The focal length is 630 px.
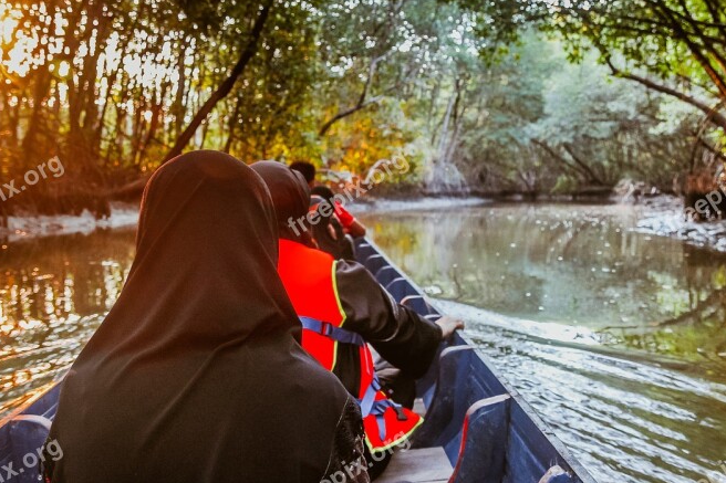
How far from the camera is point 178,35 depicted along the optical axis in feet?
44.6

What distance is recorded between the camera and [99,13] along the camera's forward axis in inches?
461

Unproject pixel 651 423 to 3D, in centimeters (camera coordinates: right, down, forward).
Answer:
(204, 129, 440)

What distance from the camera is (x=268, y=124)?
624 inches

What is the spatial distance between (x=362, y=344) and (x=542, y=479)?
886 mm

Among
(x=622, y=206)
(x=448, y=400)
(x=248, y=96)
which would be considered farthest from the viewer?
(x=622, y=206)

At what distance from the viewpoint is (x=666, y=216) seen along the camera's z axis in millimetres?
19922

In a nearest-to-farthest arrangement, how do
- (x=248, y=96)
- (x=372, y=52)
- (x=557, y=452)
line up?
1. (x=557, y=452)
2. (x=248, y=96)
3. (x=372, y=52)

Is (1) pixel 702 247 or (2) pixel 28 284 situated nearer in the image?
(2) pixel 28 284

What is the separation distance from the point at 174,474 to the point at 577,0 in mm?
10007

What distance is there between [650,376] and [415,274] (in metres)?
5.51

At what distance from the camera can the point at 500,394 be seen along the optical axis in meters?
2.84

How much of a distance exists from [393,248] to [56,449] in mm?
12959

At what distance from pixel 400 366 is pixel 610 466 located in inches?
70.6

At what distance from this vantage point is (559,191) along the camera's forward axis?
36.2 m

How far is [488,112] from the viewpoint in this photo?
33.6 meters

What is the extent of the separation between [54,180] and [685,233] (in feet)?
47.0

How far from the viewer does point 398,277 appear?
235 inches

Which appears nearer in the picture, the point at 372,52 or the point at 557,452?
the point at 557,452

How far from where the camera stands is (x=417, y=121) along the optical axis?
2870cm

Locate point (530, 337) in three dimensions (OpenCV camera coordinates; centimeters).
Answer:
(171, 98, 638)

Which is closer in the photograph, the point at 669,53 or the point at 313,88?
the point at 669,53

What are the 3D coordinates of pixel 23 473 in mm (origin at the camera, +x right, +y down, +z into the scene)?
(-1310, 898, 2472)
